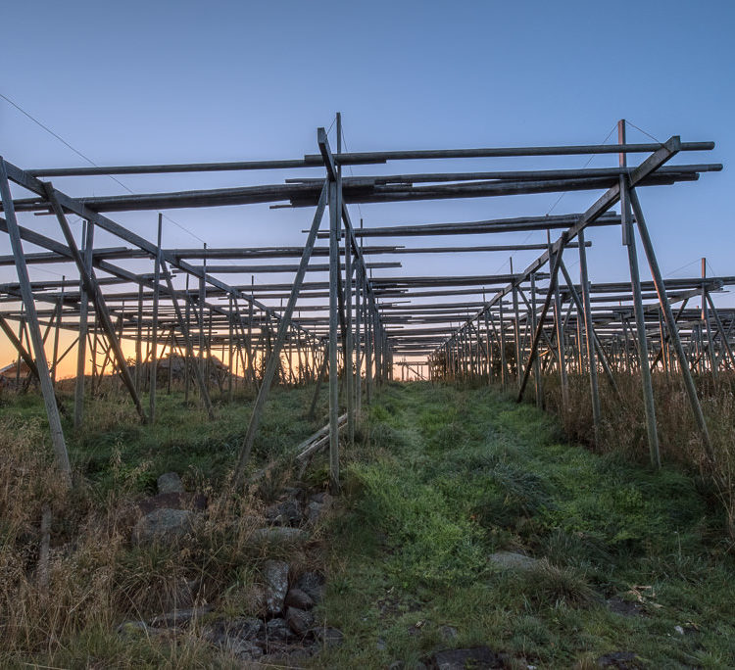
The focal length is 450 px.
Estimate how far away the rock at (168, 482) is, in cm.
535.9
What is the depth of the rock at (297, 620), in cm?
304.1
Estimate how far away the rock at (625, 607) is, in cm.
318.2
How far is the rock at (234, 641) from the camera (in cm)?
281.2
